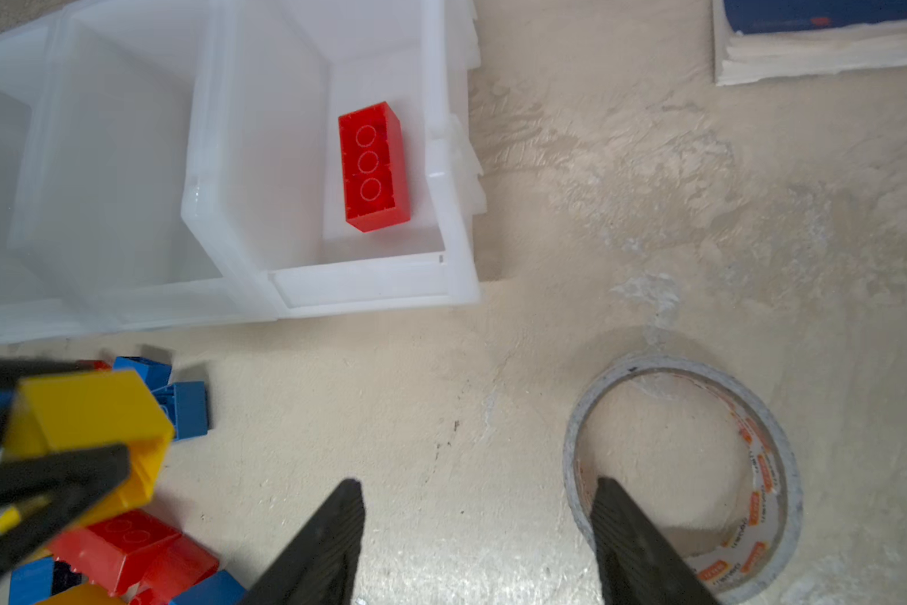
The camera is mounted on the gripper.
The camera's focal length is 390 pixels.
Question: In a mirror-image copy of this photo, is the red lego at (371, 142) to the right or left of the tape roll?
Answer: Right.

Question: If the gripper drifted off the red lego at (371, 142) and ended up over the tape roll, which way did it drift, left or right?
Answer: Right.

